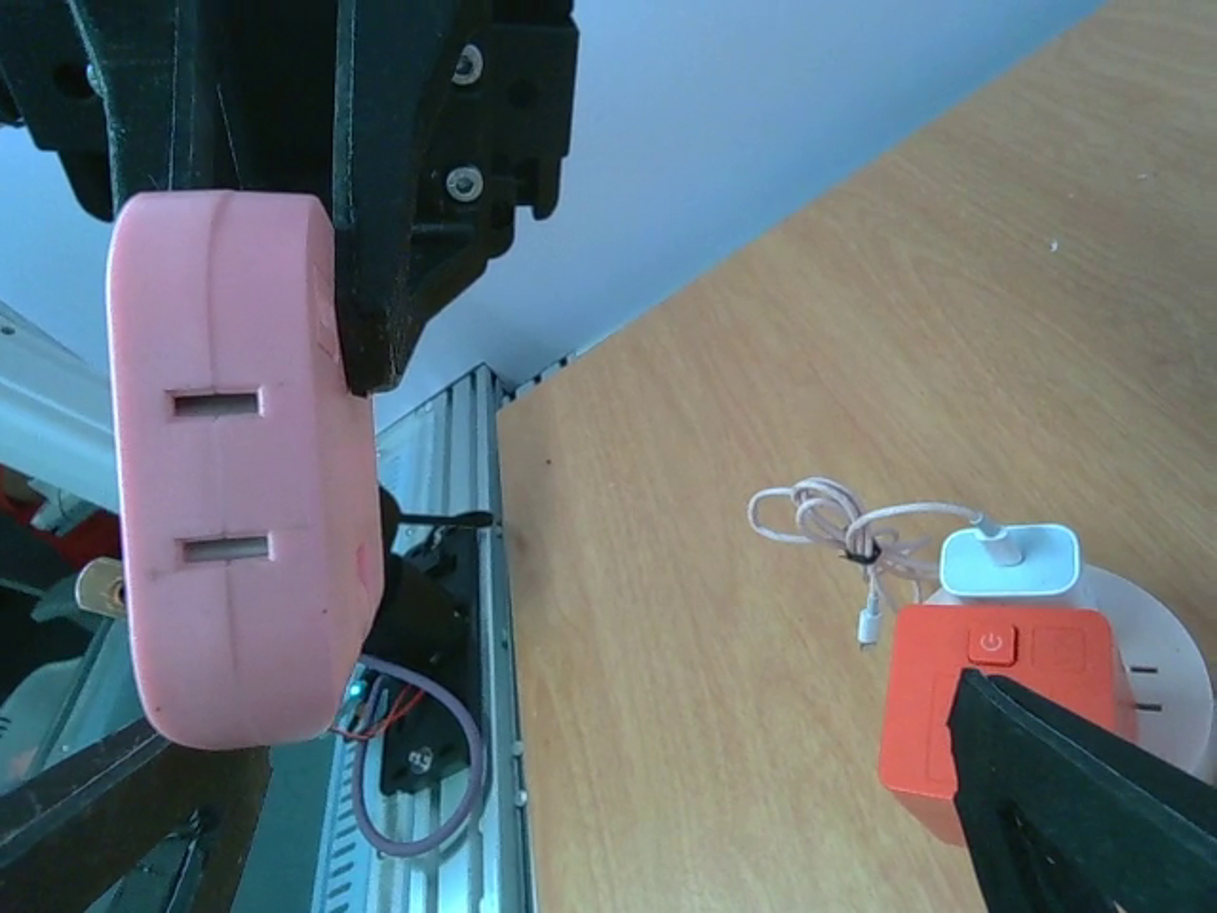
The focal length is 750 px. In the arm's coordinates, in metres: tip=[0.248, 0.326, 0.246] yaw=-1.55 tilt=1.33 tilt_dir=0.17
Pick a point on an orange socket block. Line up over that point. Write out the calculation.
Orange socket block: at (1058, 651)
Going straight down, the gripper lands at: (607, 716)
Offset right in the image: about 0.060 m
Offset up in the image: about 0.071 m
Image right, in the arm's axes = (cos(yaw), sin(yaw)) = (cos(-1.55), sin(-1.55)) = (0.021, -1.000)
Image up, in the arm's axes = (-sin(yaw), cos(yaw)) = (1.000, 0.021)
Move = offset right * image right + offset up * image up = 0.060 * (0.021, -1.000) + 0.071 * (1.000, 0.021) = (0.072, -0.059) m
New position = tip + move = (0.248, 0.326) + (0.072, -0.059) = (0.320, 0.267) m
Distance to move = sqrt(0.072^2 + (-0.059)^2) = 0.093 m
Already lined up (within 0.02 m)? 0.093 >= 0.02, so no
